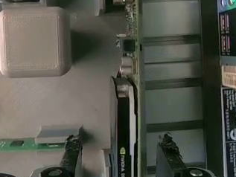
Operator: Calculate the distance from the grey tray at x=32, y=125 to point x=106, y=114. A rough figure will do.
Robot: ~7 cm
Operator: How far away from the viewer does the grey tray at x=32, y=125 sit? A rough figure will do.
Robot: Looks like 26 cm.
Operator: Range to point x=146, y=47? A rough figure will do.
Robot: Looks like 27 cm.
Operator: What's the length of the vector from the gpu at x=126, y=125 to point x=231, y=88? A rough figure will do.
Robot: 10 cm
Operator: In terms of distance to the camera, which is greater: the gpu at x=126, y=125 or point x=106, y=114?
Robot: Point x=106, y=114 sits farther back.
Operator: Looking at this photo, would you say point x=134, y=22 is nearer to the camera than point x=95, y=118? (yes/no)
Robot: Yes
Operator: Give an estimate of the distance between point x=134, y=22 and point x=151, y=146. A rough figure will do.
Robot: About 13 cm apart.
